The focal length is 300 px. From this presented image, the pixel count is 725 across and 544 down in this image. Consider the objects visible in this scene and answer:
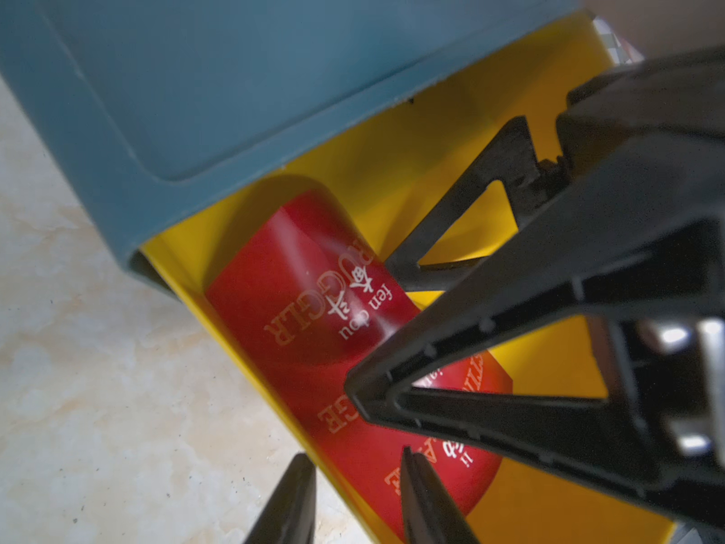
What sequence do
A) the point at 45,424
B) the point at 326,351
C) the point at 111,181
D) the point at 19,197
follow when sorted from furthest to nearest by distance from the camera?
1. the point at 19,197
2. the point at 45,424
3. the point at 326,351
4. the point at 111,181

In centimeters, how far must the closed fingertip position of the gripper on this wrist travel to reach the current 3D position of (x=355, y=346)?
3.9

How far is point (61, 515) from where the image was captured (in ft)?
0.647

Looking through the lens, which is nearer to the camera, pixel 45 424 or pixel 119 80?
pixel 119 80

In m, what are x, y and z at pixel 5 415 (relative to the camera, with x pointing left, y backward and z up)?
(0.257, -0.203, -0.096)

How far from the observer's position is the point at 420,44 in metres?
0.092

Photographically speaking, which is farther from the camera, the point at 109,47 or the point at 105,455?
the point at 105,455

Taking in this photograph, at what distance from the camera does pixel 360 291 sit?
0.125m

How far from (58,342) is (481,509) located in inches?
12.05

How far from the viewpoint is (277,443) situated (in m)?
0.247

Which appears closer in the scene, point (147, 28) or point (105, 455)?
point (147, 28)

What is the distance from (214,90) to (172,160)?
1.9 cm

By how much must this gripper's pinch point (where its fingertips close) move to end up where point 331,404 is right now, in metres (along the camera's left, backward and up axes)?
(0.008, -0.023, 0.007)

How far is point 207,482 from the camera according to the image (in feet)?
0.740

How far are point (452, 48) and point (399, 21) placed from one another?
1.7cm

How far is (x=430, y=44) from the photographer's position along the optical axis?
9.2cm

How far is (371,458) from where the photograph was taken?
11.7 cm

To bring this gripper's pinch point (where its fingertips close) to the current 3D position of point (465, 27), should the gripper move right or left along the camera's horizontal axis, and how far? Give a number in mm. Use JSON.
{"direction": "right", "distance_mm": 35}

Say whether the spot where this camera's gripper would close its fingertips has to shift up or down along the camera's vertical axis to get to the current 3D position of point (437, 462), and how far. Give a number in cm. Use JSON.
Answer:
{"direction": "down", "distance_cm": 2.1}

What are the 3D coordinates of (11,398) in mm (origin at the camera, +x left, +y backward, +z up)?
(256, -206, -86)

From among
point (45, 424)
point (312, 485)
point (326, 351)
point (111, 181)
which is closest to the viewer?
point (111, 181)

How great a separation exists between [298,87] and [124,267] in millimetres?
56

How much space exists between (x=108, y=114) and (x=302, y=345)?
0.083m

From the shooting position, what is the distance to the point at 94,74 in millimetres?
65

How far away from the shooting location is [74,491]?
7.98 inches

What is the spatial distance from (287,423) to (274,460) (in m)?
0.186

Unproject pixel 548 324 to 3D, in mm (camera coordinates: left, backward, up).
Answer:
(-38, -64, -10)
